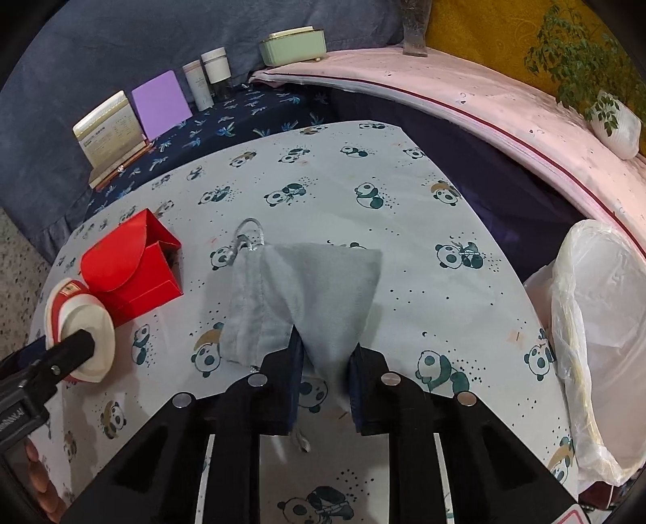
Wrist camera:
Input: Estimate the camera's range to the point at (242, 374). (Unit: cm) Answer in JSON.
Output: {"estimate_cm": 13}
Input: Which one is closer up, the point at (466, 274) or the point at (490, 363)? Answer in JSON.
Output: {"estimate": "point at (490, 363)"}
Input: Based on this photo, what's the distance between the point at (242, 374) and the point at (363, 429)? (Unit: cm) Answer in JSON.
Output: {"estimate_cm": 9}
Input: Can you tell if the point at (280, 121) is closer to the camera than the point at (474, 406)? Answer in JSON.
Output: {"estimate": false}
Input: I'd like the distance from the camera to the point at (363, 429). (Unit: cm) Answer in JSON.
Output: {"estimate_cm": 6}
Input: What is the depth value of the point at (340, 283)? (Unit: cm) Answer in JSON.
Output: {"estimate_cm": 11}
